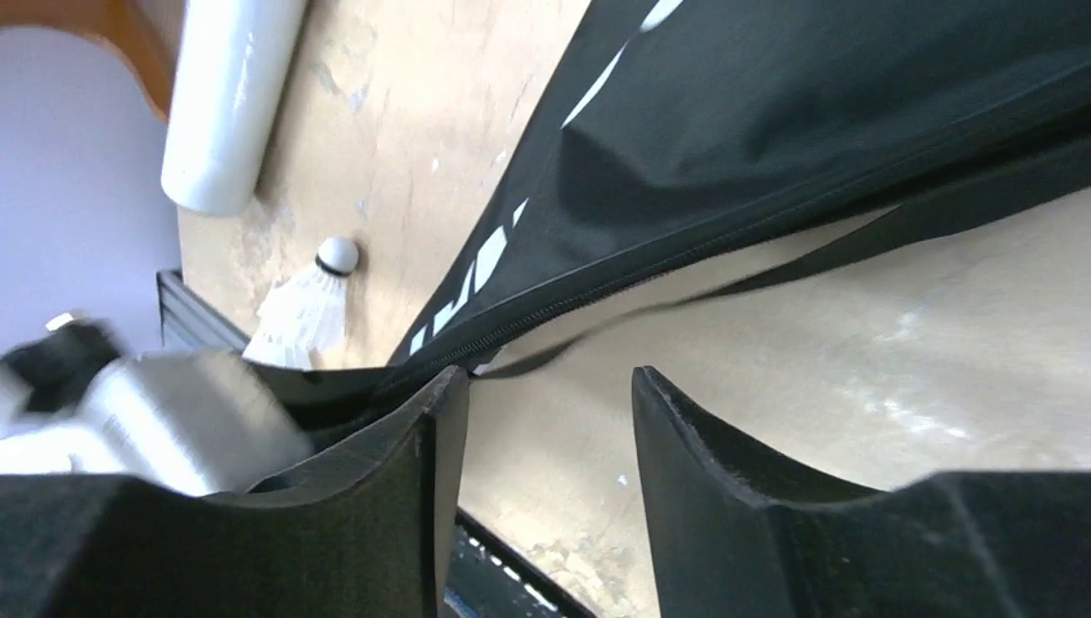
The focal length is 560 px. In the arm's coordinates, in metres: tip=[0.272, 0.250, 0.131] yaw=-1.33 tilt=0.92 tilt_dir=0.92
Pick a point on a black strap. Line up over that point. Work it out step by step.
Black strap: at (1028, 180)
Where the gripper would land: (730, 305)
Error right in the picture ≈ 0.093 m
Error up in the picture ≈ 0.050 m
Picture right, in the arm's axes = (cos(yaw), sin(yaw)) = (cos(-1.33), sin(-1.33)) = (0.238, -0.971)
Picture up, in the arm's axes = (-sin(yaw), cos(yaw)) = (0.971, 0.238)
Move = error right × picture right + error up × picture up = 0.093 × (0.238, -0.971) + 0.050 × (0.971, 0.238) = (0.071, -0.078) m
New position = tip + move = (0.272, 0.250) + (0.071, -0.078) = (0.343, 0.172) m
Distance to move = √(0.071² + (-0.078)²) = 0.105 m
Lined up to begin with (within 0.02 m)? 0.105 ≥ 0.02, so no
